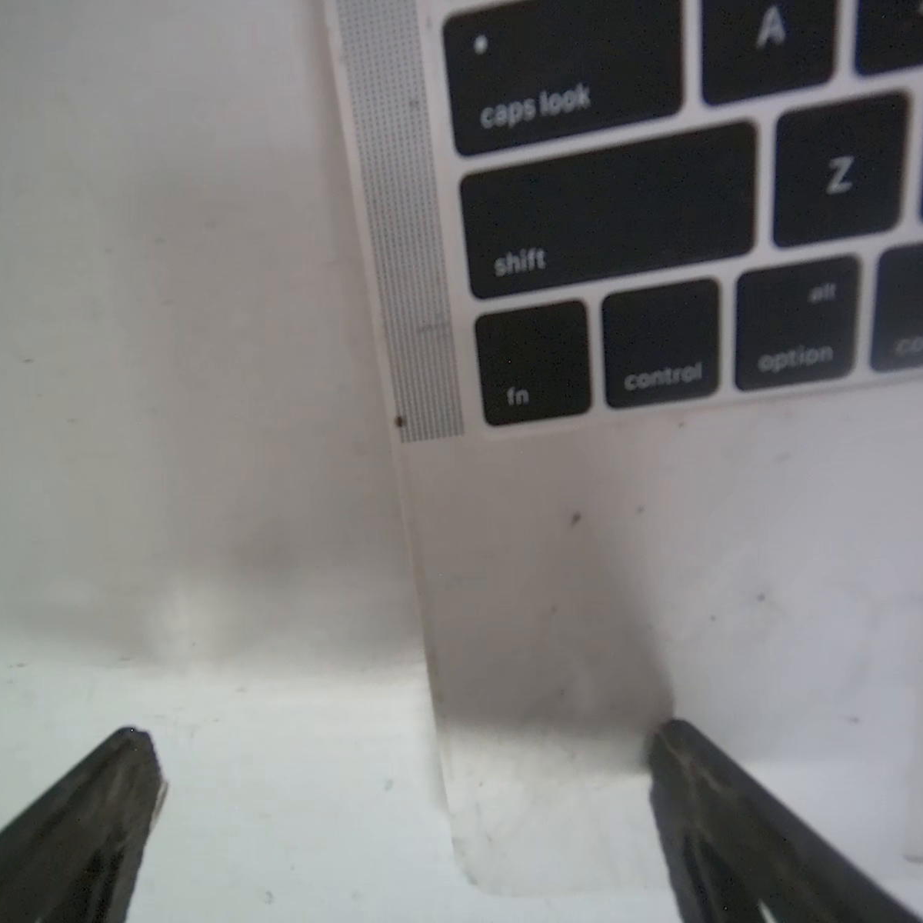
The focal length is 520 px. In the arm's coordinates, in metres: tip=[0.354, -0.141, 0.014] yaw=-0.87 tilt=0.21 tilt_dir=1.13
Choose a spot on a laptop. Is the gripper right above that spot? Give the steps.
Laptop: pixel (759, 244)
Where the gripper would land: (408, 716)
Error right in the picture ≈ 0.049 m
Error up in the picture ≈ 0.081 m
Picture right, in the arm's axes = (cos(yaw), sin(yaw)) = (cos(-0.87), sin(-0.87)) = (0.645, -0.764)
Picture up, in the arm's axes = (-sin(yaw), cos(yaw)) = (0.764, 0.645)
Move = error right · picture right + error up · picture up = 0.049 · (0.645, -0.764) + 0.081 · (0.764, 0.645) = (0.093, 0.015) m
New position = tip + move = (0.354, -0.141) + (0.093, 0.015) = (0.447, -0.126) m
Length of the move = √(0.093² + 0.015²) = 0.094 m
Lined up (within 0.02 m)? 0.094 ≥ 0.02, so no
